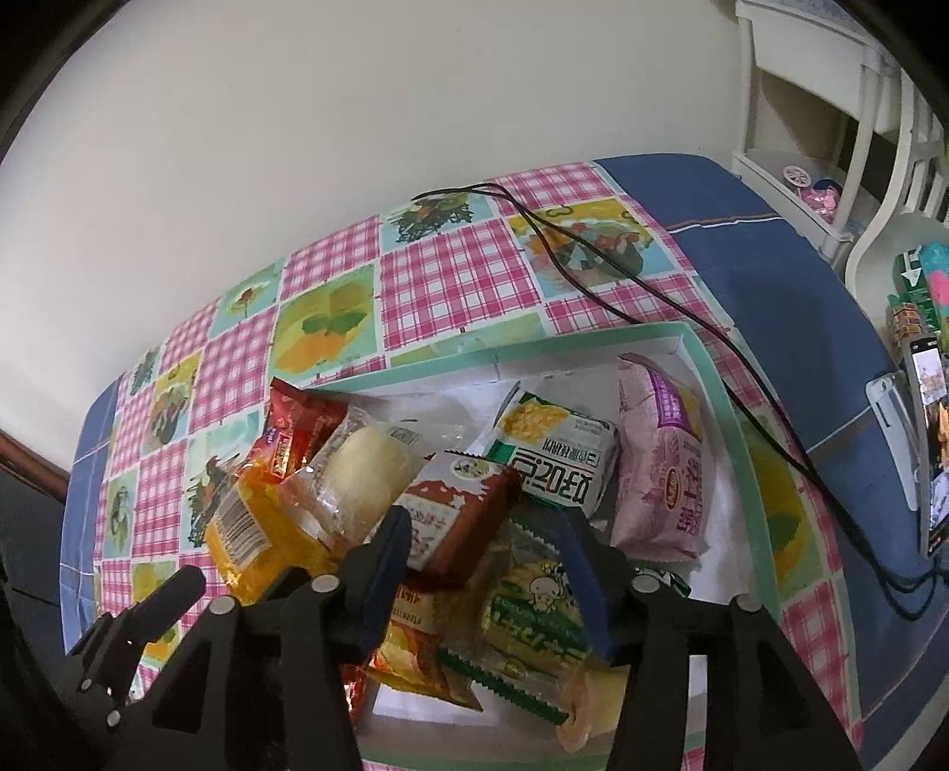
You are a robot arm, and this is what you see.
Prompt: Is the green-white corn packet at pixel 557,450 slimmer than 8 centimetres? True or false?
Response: true

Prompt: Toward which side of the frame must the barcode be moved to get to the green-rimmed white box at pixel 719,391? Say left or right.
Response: right

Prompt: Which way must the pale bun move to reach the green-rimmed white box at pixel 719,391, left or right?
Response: right

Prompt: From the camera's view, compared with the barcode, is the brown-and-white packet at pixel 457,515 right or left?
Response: right

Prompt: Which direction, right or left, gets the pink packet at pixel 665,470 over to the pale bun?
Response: left

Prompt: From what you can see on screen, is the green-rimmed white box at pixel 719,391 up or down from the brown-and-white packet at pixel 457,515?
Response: up

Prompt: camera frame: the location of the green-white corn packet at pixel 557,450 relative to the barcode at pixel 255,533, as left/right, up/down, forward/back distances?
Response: 14.3 centimetres right; 3.8 centimetres up; 3.5 centimetres forward

